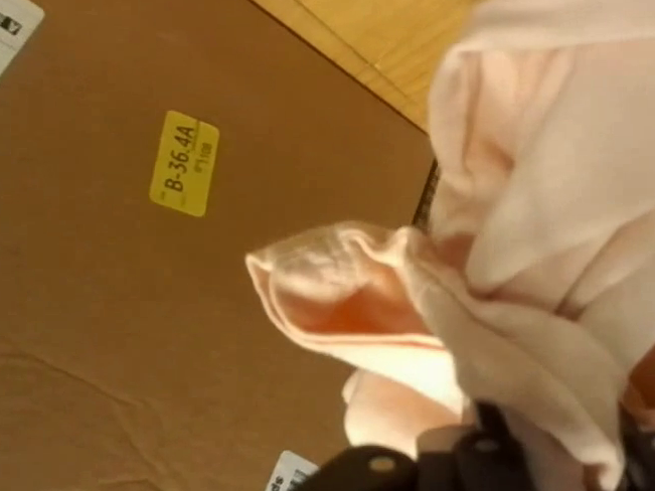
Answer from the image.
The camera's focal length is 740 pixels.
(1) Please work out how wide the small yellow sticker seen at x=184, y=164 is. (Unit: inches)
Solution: 1.1 in
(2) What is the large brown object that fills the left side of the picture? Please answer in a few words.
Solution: A cardboard box
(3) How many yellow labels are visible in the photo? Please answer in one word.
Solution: One
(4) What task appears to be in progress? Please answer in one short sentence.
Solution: The gripper appears to be handling a piece of pale pink fabric beside a cardboard box.
